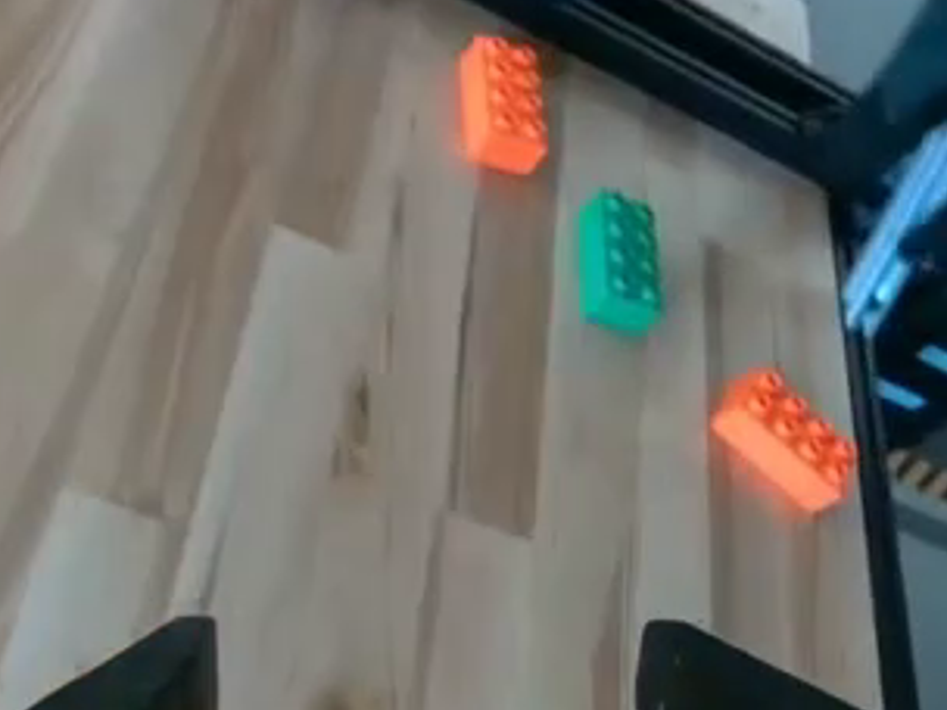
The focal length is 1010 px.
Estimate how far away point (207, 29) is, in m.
0.439
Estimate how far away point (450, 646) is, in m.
0.363
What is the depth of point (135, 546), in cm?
33.0
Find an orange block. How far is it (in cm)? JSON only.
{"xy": [767, 425], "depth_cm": 46.0}
